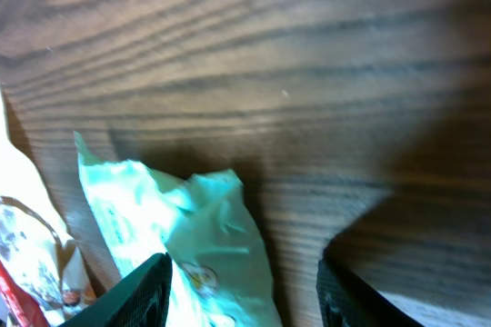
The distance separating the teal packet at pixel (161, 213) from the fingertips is three centimetres.
